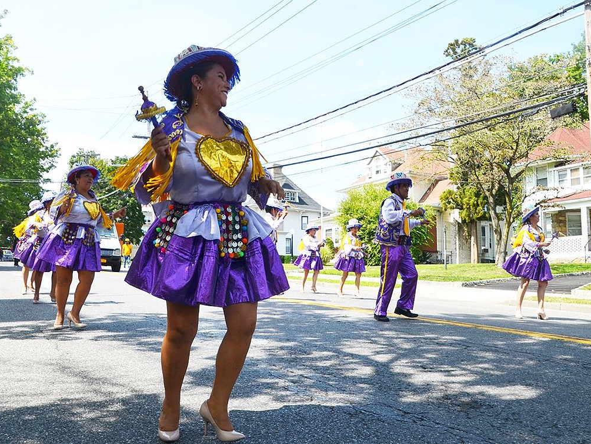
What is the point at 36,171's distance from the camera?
39.0 meters

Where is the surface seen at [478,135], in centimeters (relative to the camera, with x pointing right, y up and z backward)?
(918, 436, -2886)

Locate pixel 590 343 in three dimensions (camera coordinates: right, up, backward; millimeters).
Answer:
(3070, -1257, -5998)

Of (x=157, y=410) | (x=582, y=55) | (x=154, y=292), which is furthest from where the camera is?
(x=582, y=55)

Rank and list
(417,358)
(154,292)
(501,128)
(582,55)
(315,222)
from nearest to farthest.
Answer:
(154,292) → (417,358) → (501,128) → (582,55) → (315,222)

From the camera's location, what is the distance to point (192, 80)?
10.8ft

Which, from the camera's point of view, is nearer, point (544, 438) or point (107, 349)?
point (544, 438)

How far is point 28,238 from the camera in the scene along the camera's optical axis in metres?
10.9

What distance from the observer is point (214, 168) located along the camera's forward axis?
124 inches

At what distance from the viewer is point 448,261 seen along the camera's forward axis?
47.1 metres

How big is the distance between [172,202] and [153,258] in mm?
353

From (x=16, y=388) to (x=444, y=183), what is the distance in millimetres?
49214

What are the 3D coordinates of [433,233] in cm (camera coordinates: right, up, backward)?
(1168, -97, -4853)

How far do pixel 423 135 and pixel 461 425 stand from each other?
1612 cm

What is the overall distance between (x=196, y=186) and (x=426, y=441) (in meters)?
1.81

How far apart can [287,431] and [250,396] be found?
80 cm

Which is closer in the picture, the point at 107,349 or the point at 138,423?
the point at 138,423

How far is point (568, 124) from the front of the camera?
93.6ft

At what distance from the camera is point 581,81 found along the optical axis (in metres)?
28.5

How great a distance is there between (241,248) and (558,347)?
158 inches

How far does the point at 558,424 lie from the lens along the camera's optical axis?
10.8 ft

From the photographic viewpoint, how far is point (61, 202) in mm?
7217

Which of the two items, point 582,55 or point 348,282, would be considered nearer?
point 348,282
